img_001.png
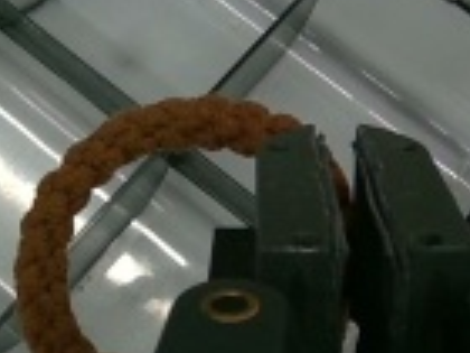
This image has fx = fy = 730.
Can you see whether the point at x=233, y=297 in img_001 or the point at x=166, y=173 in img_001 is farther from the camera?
The point at x=166, y=173 in img_001.
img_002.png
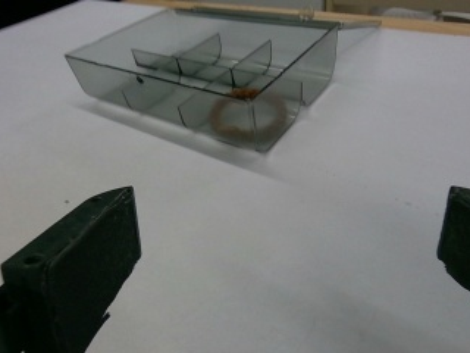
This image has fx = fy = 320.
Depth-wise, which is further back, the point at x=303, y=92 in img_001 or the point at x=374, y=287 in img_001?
The point at x=303, y=92 in img_001.
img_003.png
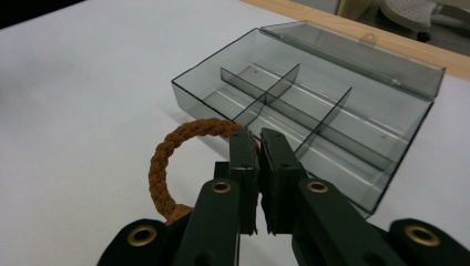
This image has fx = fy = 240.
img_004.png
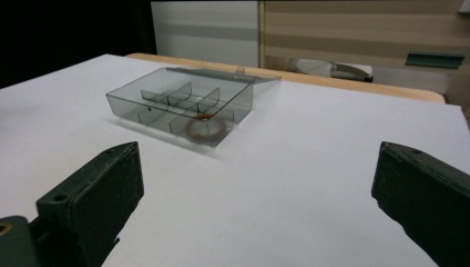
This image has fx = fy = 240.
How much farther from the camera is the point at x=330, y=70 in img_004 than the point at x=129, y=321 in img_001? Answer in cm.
169.3 cm.
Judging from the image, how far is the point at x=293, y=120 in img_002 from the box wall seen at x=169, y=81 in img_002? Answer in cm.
8.6 cm.
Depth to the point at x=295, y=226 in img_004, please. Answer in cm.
20.4 cm.
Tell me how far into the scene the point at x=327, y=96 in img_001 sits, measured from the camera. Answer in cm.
19.6 cm.
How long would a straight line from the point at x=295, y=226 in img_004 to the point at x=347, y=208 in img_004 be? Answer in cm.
5.3 cm.
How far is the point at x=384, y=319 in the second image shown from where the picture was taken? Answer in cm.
12.0 cm.
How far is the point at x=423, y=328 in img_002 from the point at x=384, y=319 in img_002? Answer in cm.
1.4 cm.
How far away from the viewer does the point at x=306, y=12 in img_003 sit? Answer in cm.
41.9 cm.
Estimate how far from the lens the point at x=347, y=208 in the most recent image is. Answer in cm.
21.6 cm.
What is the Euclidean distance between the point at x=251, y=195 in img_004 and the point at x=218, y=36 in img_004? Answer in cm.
154.0 cm.
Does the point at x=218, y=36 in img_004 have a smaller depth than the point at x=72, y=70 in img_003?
No.
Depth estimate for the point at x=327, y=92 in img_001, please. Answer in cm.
19.6 cm.
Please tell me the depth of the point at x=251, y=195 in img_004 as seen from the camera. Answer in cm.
23.5 cm.
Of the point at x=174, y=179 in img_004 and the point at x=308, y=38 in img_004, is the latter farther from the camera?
Yes.
